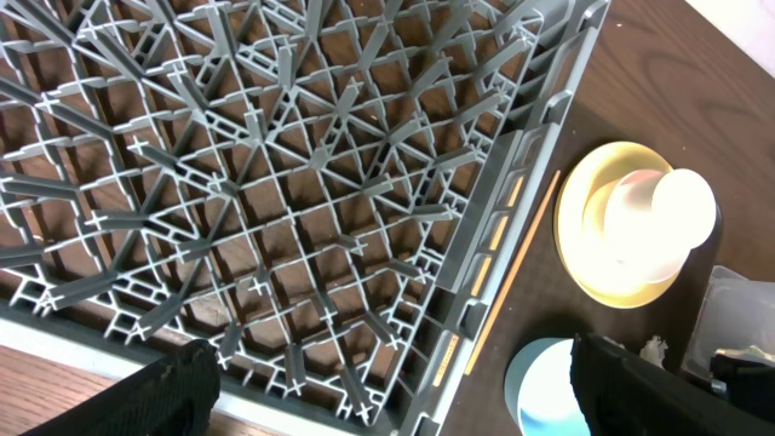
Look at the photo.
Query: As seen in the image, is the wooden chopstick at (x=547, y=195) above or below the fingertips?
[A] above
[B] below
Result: A
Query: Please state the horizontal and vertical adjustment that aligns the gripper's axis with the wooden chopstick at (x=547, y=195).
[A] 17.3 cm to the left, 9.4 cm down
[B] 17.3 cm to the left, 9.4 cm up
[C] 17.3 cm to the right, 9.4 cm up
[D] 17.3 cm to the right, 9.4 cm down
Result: D
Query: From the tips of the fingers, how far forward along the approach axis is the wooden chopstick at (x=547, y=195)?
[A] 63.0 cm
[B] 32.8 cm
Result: B
